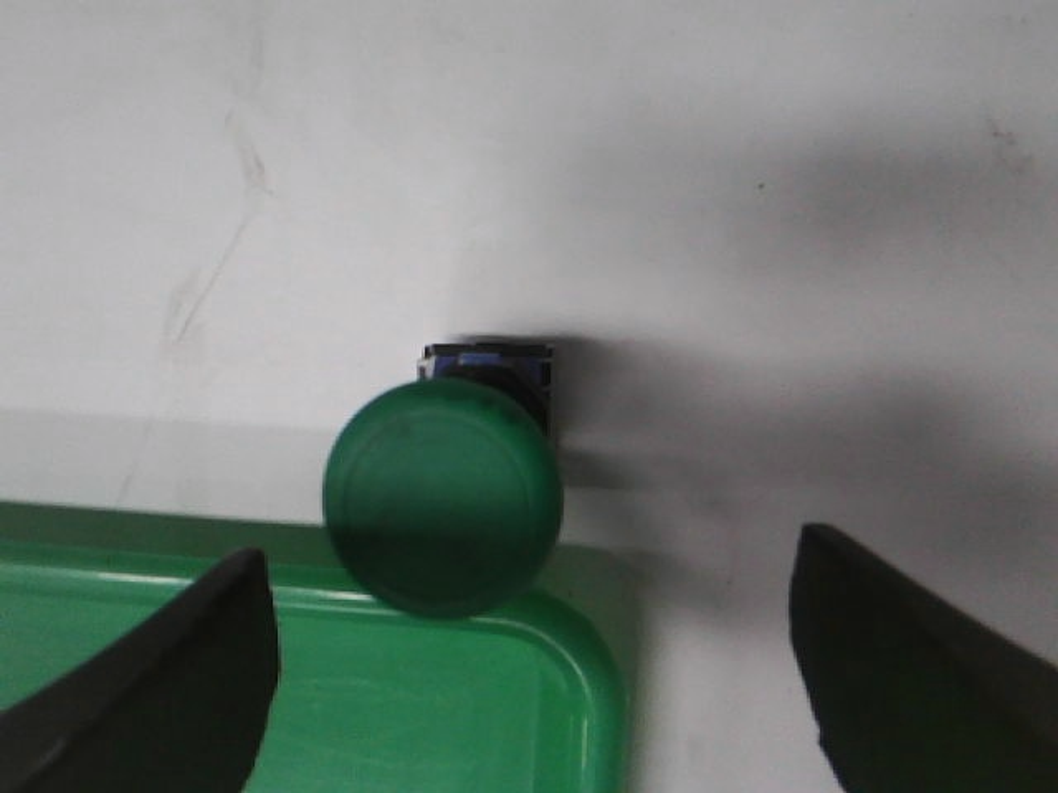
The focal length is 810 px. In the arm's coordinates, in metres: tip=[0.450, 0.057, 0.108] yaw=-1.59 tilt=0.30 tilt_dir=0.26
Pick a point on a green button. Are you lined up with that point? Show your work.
Green button: at (442, 488)
Spot straight below the gripper: (550, 574)
Gap right in the image ≈ -0.017 m
Gap up in the image ≈ 0.015 m
Image right, in the arm's axes = (cos(yaw), sin(yaw)) = (cos(-1.59), sin(-1.59)) = (-0.019, -1.000)
Image up, in the arm's axes = (-sin(yaw), cos(yaw)) = (1.000, -0.019)
Move = gap right × image right + gap up × image up = -0.017 × (-0.019, -1.000) + 0.015 × (1.000, -0.019) = (0.015, 0.017) m
Goal = tip + move = (0.450, 0.057) + (0.015, 0.017) = (0.465, 0.074) m
Length of the move = √(0.015² + 0.017²) = 0.023 m
Lined up (within 0.02 m)? 0.023 ≥ 0.02, so no
